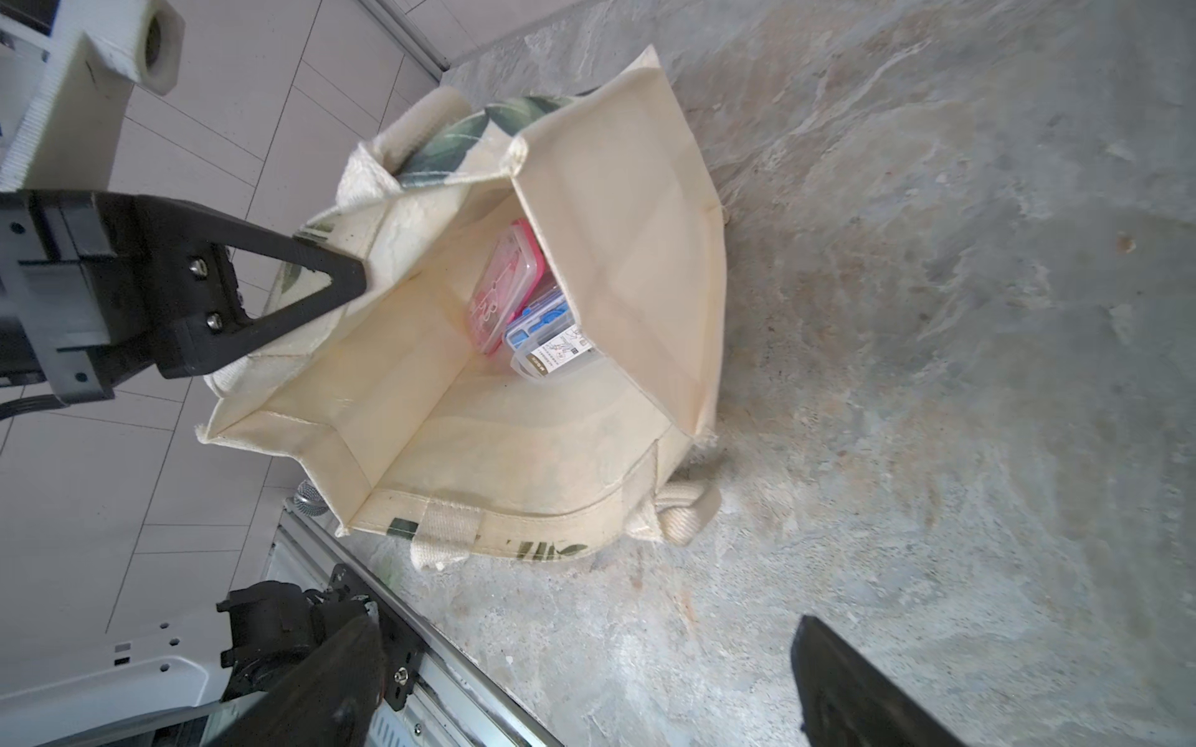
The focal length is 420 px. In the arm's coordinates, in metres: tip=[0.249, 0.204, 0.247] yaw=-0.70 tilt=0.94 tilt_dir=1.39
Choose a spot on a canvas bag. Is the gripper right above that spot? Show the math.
Canvas bag: pixel (463, 457)
Spot straight below the gripper: (783, 572)
Offset right in the picture ≈ -0.202 m
Offset up in the picture ≈ 0.073 m
Picture right, in the arm's axes = (cos(yaw), sin(yaw)) = (cos(-0.70), sin(-0.70)) = (0.765, -0.644)
Picture up, in the arm's axes = (-sin(yaw), cos(yaw)) = (0.644, 0.765)
Move = offset right × picture right + offset up × picture up = -0.202 × (0.765, -0.644) + 0.073 × (0.644, 0.765) = (-0.108, 0.186) m
Goal = tip + move = (0.249, 0.204) + (-0.108, 0.186) = (0.141, 0.390) m
Distance to move = √((-0.108)² + 0.186²) = 0.215 m
Lined up (within 0.02 m)? 0.215 ≥ 0.02, so no
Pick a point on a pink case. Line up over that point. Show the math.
Pink case: pixel (496, 309)
Spot straight below the gripper: (783, 572)
Offset right in the picture ≈ -0.196 m
Offset up in the picture ≈ 0.200 m
Picture right, in the arm's axes = (cos(yaw), sin(yaw)) = (cos(-0.70), sin(-0.70)) = (0.765, -0.644)
Picture up, in the arm's axes = (-sin(yaw), cos(yaw)) = (0.644, 0.765)
Move = offset right × picture right + offset up × picture up = -0.196 × (0.765, -0.644) + 0.200 × (0.644, 0.765) = (-0.021, 0.279) m
Goal = tip + move = (0.249, 0.204) + (-0.021, 0.279) = (0.228, 0.483) m
Distance to move = √((-0.021)² + 0.279²) = 0.280 m
Lined up before moving (within 0.02 m)? 0.280 ≥ 0.02, so no
